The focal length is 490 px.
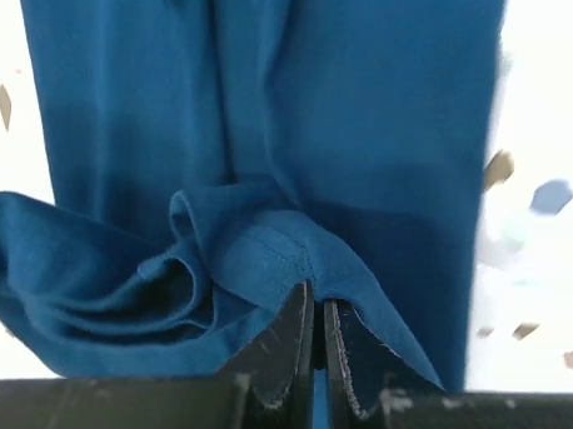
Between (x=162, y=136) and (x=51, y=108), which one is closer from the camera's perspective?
(x=162, y=136)

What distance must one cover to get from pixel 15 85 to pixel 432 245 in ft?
0.76

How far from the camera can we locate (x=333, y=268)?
144mm

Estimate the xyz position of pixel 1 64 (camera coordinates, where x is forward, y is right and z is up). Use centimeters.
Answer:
(27.2, -14.9, 7.9)

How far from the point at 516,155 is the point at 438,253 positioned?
0.148 ft

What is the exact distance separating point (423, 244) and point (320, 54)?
81mm

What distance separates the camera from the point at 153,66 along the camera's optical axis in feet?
0.71

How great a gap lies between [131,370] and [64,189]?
11.9 cm

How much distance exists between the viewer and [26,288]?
0.18 metres

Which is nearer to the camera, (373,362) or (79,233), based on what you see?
(373,362)

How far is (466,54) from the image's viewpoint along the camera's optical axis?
0.532ft

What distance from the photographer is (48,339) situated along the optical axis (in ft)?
0.65

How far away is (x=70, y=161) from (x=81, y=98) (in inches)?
1.35

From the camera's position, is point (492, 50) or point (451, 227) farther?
point (451, 227)

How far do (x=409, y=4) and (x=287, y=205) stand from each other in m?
0.09

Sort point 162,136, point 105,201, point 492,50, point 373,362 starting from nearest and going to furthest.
point 373,362 < point 492,50 < point 162,136 < point 105,201

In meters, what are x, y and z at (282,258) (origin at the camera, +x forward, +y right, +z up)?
(0.152, -0.001, -0.014)

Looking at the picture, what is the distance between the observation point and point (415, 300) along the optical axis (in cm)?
19.2

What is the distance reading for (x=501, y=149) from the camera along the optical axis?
169 mm

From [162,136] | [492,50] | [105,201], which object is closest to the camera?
[492,50]

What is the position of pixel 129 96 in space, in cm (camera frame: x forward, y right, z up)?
(22.9, -7.0, 5.3)

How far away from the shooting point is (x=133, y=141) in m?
0.23

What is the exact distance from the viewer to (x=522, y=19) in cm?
15.6
